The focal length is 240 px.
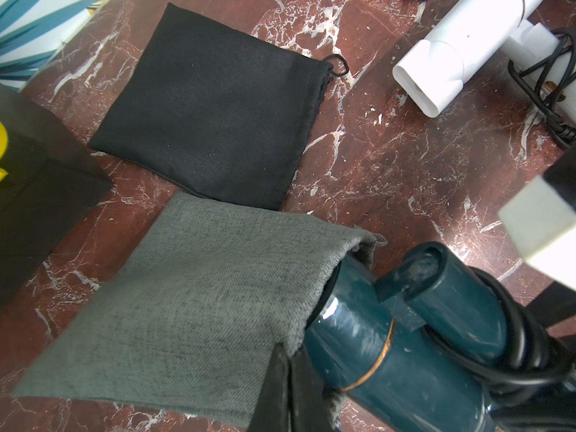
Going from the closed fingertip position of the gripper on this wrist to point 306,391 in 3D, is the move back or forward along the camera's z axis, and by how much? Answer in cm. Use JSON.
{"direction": "back", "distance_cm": 2.7}

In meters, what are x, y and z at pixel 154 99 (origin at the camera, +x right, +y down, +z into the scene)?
(-0.170, -0.139, 0.308)

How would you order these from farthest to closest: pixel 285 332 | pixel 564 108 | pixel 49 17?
1. pixel 49 17
2. pixel 564 108
3. pixel 285 332

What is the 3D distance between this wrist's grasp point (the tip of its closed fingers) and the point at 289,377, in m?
0.016

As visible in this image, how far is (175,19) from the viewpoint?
32.2cm

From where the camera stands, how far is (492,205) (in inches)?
11.06

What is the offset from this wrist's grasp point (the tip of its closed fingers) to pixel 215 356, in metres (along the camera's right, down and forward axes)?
(-0.035, 0.014, 0.023)

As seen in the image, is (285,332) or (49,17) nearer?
(285,332)

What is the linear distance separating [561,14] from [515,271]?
0.306 metres

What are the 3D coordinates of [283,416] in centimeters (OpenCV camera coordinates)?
(-0.1, 4.9, 6.3)

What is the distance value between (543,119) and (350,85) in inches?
9.06

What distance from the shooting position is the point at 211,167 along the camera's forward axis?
0.297m

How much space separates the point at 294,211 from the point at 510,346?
21.6 centimetres

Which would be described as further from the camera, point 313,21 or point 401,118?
point 313,21

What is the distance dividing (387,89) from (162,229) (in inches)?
12.26

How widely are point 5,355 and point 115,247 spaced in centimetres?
18.3

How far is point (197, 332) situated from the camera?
4.91 inches

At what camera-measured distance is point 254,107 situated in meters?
0.303

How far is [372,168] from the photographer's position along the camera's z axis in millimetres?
295

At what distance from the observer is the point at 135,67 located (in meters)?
0.319

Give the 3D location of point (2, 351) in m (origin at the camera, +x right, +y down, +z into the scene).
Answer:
(-0.358, 0.158, 0.305)

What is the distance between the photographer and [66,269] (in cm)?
31.0

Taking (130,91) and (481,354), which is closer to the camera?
(481,354)

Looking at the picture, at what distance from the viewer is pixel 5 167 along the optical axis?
18.7cm

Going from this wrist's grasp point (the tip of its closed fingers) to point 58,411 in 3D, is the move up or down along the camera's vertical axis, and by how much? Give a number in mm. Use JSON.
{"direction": "down", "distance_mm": 169}

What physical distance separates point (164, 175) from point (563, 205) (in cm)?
33.2

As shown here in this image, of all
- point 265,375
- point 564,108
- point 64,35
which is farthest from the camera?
point 64,35
